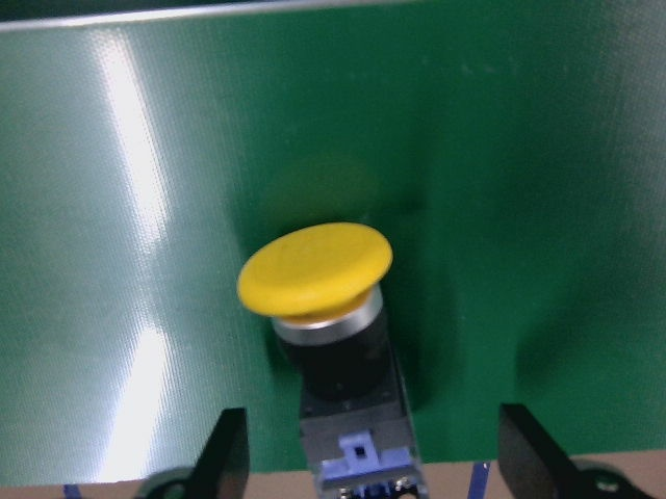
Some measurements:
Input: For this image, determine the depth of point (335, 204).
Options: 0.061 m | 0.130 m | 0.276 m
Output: 0.130 m
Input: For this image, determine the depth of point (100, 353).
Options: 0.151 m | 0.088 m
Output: 0.151 m
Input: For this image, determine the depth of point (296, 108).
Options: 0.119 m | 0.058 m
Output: 0.119 m
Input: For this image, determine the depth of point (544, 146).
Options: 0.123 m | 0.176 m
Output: 0.123 m
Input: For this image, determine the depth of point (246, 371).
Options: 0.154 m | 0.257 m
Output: 0.154 m
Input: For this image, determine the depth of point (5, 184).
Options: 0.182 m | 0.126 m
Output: 0.126 m
